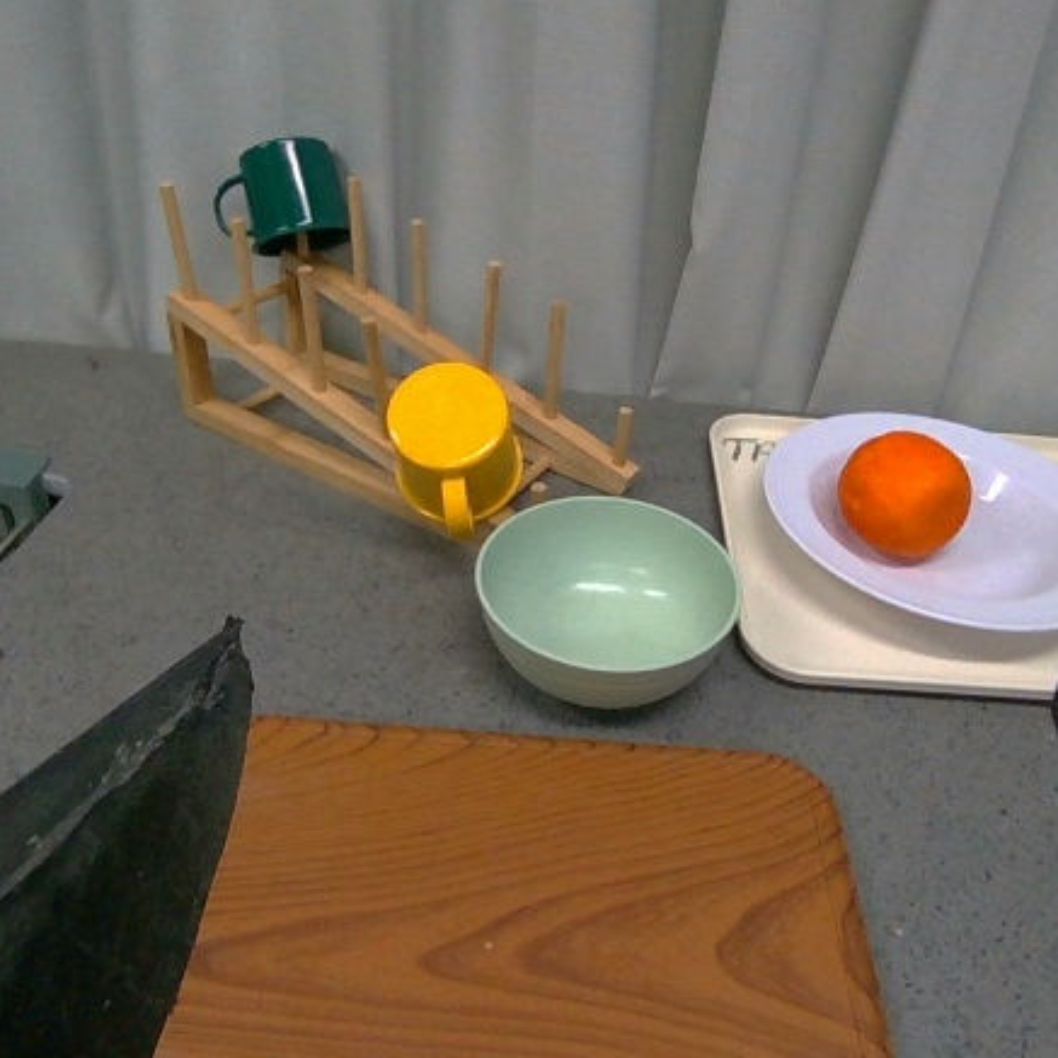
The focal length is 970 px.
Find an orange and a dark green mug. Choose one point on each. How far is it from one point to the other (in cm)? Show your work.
Orange: pixel (904, 487), depth: about 56.8 cm
Dark green mug: pixel (291, 180), depth: about 69.0 cm
Offset in the image plane: about 45.2 cm
Depth offset = 69.0 - 56.8 = 12.2 cm
Straight-line distance = sqrt(offset in the image plane^2 + depth offset^2) = sqrt(45.2^2 + 12.2^2) = 46.8 cm
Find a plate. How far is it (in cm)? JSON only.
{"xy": [1044, 560], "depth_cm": 61.8}
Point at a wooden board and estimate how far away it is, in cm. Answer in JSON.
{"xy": [429, 889], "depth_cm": 39.2}
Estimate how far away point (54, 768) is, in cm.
7.6
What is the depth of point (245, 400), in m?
0.724
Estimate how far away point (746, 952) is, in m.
0.377
